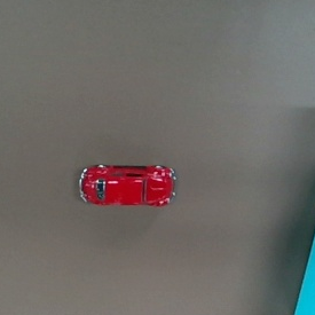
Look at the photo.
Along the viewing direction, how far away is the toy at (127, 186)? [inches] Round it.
Approx. 20 inches
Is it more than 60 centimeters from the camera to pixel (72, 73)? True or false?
False
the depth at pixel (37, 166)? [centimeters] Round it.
Approx. 51 centimeters
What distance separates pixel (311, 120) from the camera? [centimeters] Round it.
Approx. 56 centimeters
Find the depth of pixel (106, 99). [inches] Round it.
Approx. 20 inches
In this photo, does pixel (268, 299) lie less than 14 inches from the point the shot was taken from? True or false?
False
